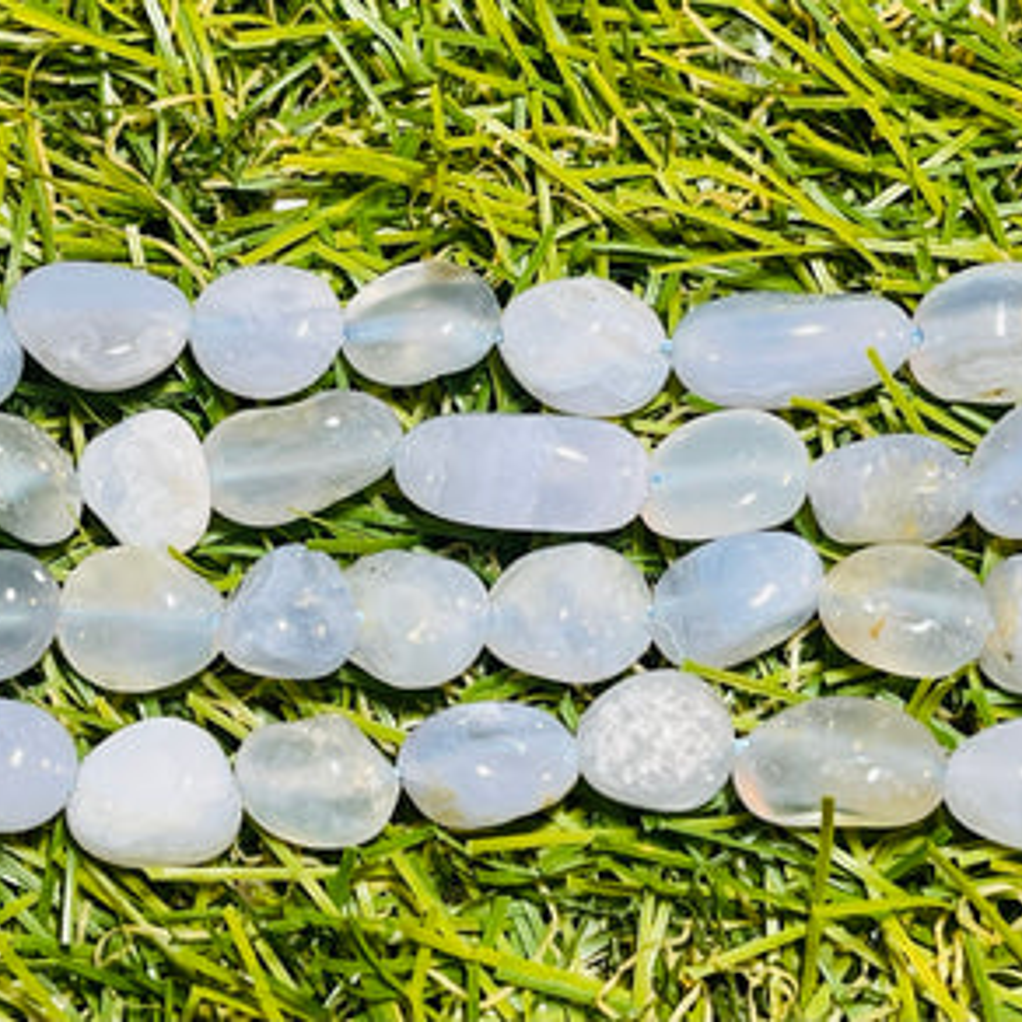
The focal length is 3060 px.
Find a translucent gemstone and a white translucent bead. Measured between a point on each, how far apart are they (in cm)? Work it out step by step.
Translucent gemstone: pixel (523, 474), depth ≈ 15.8 cm
White translucent bead: pixel (1002, 334), depth ≈ 16.0 cm
Offset in the image plane ≈ 2.6 cm
Depth offset = 16.0 - 15.8 = 0.2 cm
Straight-line distance = √(offset in the image plane² + depth offset²) = √(2.6² + 0.2²) = 2.6 cm
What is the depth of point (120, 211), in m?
0.164
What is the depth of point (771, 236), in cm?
16.3
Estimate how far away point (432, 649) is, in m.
0.158
